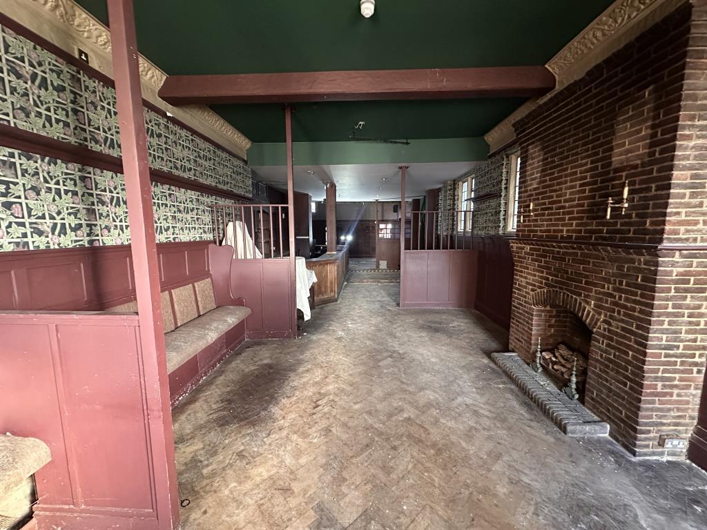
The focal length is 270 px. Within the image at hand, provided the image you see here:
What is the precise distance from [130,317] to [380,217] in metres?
12.0

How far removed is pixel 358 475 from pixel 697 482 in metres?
2.04

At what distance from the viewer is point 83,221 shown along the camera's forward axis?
205 centimetres

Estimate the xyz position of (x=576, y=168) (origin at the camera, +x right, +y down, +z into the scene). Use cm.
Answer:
(195, -84, 235)

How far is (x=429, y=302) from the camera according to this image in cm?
541

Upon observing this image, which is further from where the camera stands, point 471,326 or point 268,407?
point 471,326

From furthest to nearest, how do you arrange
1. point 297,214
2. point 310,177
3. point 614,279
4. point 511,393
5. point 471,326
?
point 297,214 > point 310,177 > point 471,326 > point 511,393 > point 614,279

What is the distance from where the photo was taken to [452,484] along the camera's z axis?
161cm

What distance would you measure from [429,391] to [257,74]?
12.0 ft

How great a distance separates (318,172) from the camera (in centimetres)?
585

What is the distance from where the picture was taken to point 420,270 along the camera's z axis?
536 centimetres

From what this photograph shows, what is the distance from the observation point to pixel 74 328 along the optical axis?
1281 millimetres

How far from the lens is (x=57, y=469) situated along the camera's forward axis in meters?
1.38

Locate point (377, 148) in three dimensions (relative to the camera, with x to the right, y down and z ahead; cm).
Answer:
(45, -221, 514)

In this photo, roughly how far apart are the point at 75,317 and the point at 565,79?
4194 mm

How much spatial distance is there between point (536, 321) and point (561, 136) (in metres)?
1.85

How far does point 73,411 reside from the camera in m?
1.34

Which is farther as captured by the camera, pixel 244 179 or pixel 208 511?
pixel 244 179

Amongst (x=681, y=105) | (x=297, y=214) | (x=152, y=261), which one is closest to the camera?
(x=152, y=261)

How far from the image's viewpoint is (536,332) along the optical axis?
2924 mm

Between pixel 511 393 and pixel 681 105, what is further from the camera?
pixel 511 393

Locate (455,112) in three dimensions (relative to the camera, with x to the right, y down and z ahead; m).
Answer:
(1.47, -2.19, 3.89)

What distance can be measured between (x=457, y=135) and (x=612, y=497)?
4.97m
